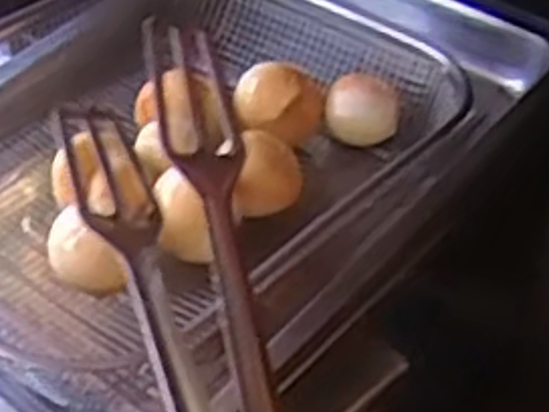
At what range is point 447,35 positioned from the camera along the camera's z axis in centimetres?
81.6

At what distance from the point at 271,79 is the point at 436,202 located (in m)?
0.123

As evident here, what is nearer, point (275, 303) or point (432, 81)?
point (275, 303)

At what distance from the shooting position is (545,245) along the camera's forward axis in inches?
30.47

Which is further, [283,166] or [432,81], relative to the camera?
[432,81]

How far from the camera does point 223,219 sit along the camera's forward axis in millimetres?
378

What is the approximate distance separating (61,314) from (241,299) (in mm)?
308

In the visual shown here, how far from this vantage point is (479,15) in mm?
798

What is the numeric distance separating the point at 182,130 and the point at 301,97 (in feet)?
0.284

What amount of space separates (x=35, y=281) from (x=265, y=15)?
259 mm

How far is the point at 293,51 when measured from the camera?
2.664 ft

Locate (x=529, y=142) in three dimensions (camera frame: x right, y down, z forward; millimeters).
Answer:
(160, -40, 738)

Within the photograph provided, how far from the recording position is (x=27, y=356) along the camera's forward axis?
1.947 ft

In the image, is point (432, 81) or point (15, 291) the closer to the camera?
point (15, 291)

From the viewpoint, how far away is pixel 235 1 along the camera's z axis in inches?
31.97

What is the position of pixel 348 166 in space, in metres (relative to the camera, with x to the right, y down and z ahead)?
(0.046, -0.025, 0.736)

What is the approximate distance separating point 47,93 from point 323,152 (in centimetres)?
18.6

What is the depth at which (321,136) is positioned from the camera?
2.501 ft

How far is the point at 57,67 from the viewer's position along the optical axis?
2.482 ft

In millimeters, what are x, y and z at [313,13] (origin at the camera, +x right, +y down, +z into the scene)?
(27, -131, 788)

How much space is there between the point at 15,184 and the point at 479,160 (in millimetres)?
286
